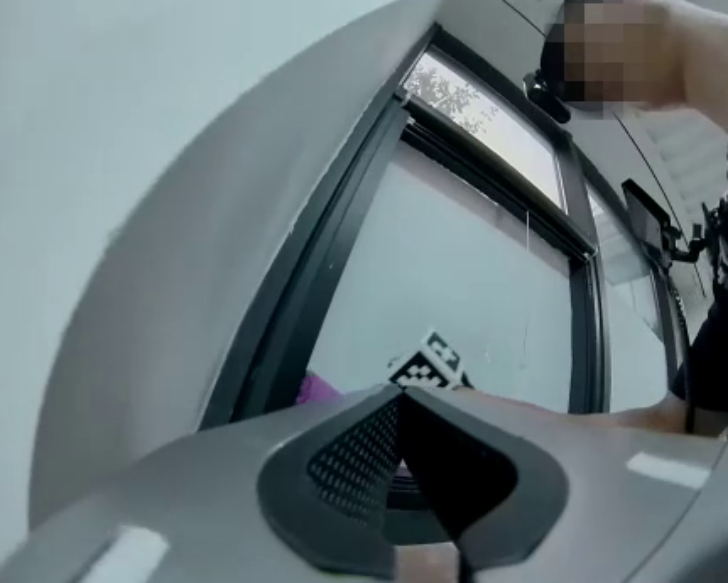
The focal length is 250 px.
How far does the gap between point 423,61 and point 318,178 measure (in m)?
0.91

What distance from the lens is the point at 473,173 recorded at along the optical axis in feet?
1.90

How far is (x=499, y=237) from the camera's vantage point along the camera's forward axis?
0.62 meters

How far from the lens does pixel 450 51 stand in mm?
843

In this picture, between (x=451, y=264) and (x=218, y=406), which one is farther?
(x=451, y=264)

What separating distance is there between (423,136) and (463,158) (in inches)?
4.74

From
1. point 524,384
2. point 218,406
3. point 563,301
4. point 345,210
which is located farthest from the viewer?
point 563,301

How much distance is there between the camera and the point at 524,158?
2.846 feet

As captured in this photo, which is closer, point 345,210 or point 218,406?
point 218,406

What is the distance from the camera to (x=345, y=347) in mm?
423

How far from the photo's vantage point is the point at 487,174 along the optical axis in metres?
0.58

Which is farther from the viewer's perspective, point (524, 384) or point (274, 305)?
point (524, 384)

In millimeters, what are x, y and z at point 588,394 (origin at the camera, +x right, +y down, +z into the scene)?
(629, 317, 547)

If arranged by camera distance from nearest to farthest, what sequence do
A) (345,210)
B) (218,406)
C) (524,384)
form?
(218,406)
(345,210)
(524,384)

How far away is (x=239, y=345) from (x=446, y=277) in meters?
0.41

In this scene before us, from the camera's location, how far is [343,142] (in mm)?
423

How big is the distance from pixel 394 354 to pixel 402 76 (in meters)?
0.68

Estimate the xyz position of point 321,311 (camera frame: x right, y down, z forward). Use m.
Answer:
(-0.061, 0.029, 0.371)

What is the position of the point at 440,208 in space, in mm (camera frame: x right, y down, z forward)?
(178, -196, 563)

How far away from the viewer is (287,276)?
35.3 centimetres

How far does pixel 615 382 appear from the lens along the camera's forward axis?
0.69 metres

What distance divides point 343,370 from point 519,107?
4.722 ft

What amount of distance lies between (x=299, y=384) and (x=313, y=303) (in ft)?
0.37
